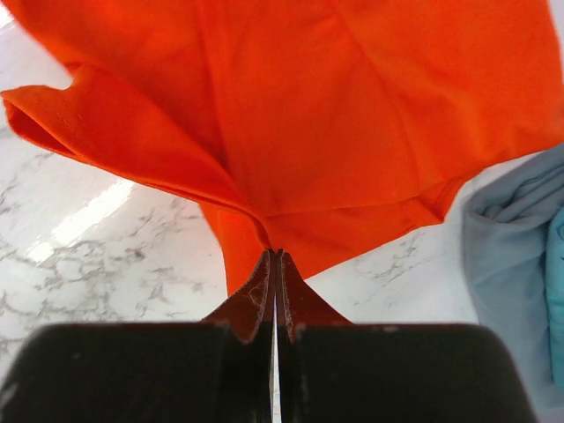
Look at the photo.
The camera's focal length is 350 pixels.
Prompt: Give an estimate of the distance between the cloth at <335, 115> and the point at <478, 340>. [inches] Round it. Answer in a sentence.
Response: In the real scene, the cloth at <335, 115> and the point at <478, 340> are separated by 8 inches, point to point.

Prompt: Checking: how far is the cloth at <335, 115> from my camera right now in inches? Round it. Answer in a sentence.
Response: The distance between the lens and the cloth at <335, 115> is 9 inches.

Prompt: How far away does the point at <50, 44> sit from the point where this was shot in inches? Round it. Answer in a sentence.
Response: The estimated depth of the point at <50, 44> from the camera is 7 inches.

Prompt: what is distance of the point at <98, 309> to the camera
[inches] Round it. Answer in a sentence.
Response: The camera is separated from the point at <98, 309> by 9 inches.

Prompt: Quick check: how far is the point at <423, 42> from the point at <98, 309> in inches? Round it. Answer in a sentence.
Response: The Euclidean distance from the point at <423, 42> to the point at <98, 309> measures 11 inches.

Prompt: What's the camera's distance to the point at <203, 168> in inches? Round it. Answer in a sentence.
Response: Looking through the camera, the point at <203, 168> is about 8 inches away.

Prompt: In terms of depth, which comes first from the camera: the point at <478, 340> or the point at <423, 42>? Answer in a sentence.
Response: Comparing the point at <478, 340> with the point at <423, 42>, the nearer to the camera is the point at <478, 340>.

